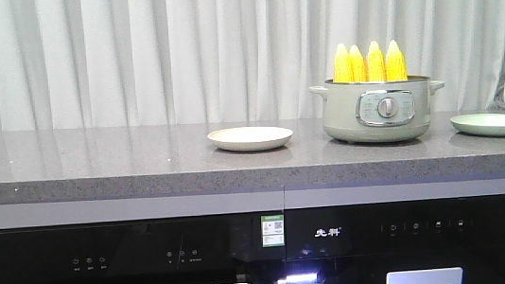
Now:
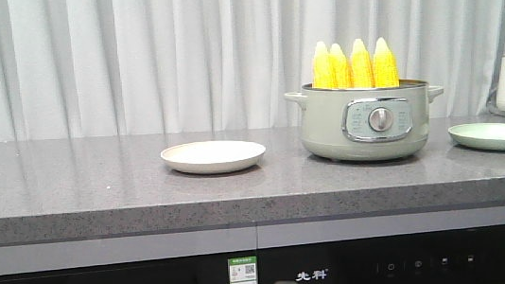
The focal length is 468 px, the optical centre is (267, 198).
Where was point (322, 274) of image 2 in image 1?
[336, 231]
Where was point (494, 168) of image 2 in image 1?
[482, 149]
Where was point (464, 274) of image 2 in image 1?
[455, 235]
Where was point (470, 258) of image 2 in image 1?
[460, 223]
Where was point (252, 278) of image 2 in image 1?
[280, 233]
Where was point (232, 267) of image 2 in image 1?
[264, 223]
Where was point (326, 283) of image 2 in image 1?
[339, 239]
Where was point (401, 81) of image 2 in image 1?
[409, 77]
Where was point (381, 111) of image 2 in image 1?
[388, 100]
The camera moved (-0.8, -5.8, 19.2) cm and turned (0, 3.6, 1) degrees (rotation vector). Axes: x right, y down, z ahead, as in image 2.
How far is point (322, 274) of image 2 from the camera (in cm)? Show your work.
Same point in image 1: (336, 231)
Lens distortion: small
Corrected for the turn = (336, 231) rotated by (0, -3.6, -1) degrees = (307, 230)
Disparity in y = 230 - 274 = -44 px
Pixels from centre = 230 - 198 = 32 px
Depth = (focal length * move down - pixels from centre * move ahead) / disparity = (468 * (-5.8) - 32 * 19.2) / (-44) = (-2714.4 - 614.4) / (-44) = -3328.8 / (-44) = 75.7 cm
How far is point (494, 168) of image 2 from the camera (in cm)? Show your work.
Same point in image 1: (482, 149)
Lens distortion: small
Corrected for the turn = (482, 149) rotated by (0, -3.6, -1) degrees = (446, 147)
Disparity in x = 446 - 494 = -48 px
Pixels from centre = 446 - 267 = 179 px
Depth = (focal length * move right - pixels from centre * move ahead) / disparity = (468 * (-0.8) - 179 * 19.2) / (-48) = (-374.4 - 3436.8) / (-48) = -3811.2 / (-48) = 79.4 cm
